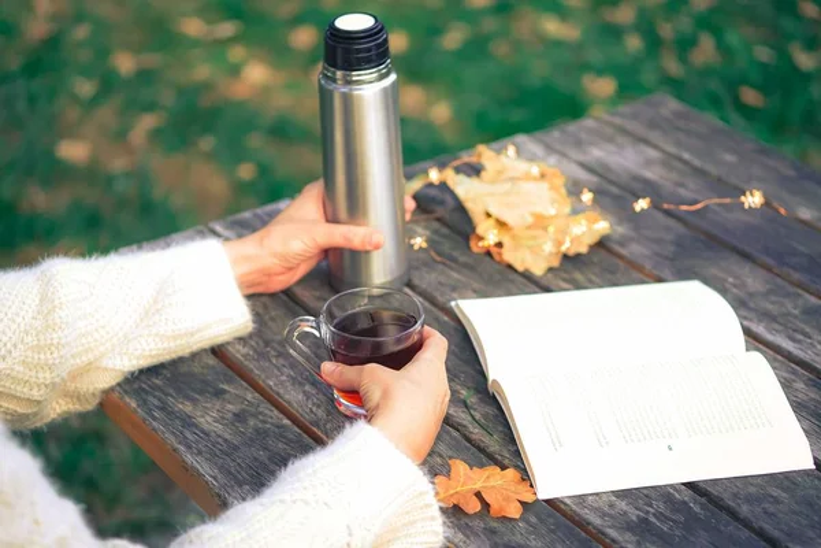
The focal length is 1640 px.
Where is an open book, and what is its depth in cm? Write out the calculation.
Position in the image: (631, 388)
Endpoints: (475, 347), (801, 429)
Size in pixels = sqrt((801 - 475)^2 + (429 - 347)^2) = 336 px
Actual size ≈ 27.7 cm
Distance = focal length * actual size / size in pixels = 1640 * 27.7 / 336 = 135.2 cm
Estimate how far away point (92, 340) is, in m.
1.41
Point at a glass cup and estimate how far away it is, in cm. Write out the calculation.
Position in the image: (360, 334)
Endpoints: (296, 358), (423, 313)
Size in pixels = sqrt((423 - 296)^2 + (358 - 313)^2) = 135 px
Actual size ≈ 11.3 cm
Distance = focal length * actual size / size in pixels = 1640 * 11.3 / 135 = 137.3 cm
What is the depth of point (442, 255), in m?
1.57
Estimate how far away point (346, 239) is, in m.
1.48
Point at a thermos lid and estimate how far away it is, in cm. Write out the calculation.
Position in the image: (356, 43)
Endpoints: (326, 47), (386, 39)
Size in pixels = sqrt((386 - 326)^2 + (47 - 39)^2) = 61 px
Actual size ≈ 5.1 cm
Distance = focal length * actual size / size in pixels = 1640 * 5.1 / 61 = 137.1 cm
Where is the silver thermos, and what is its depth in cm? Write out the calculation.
Position in the image: (363, 151)
Endpoints: (352, 14), (374, 285)
Size in pixels = sqrt((374 - 352)^2 + (285 - 14)^2) = 272 px
Actual size ≈ 23.9 cm
Distance = focal length * actual size / size in pixels = 1640 * 23.9 / 272 = 144.1 cm
